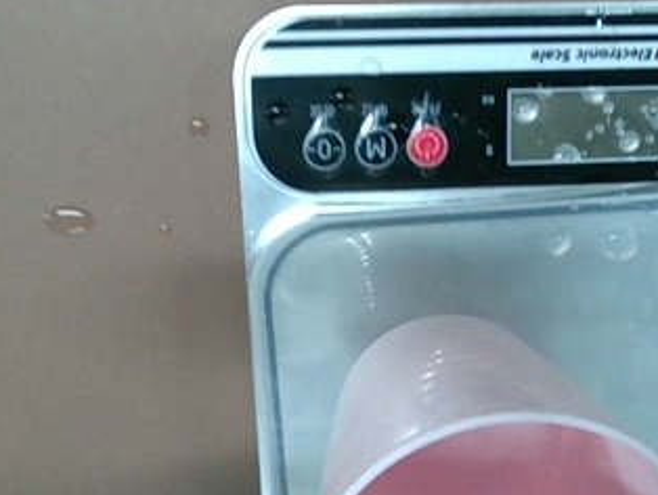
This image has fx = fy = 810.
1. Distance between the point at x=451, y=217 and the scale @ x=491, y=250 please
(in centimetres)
1.5 centimetres
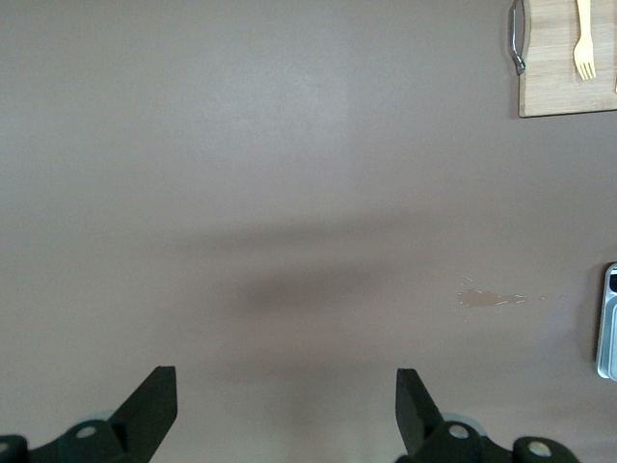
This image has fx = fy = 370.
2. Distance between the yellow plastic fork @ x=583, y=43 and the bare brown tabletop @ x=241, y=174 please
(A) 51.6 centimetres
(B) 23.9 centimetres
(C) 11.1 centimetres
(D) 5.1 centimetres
A
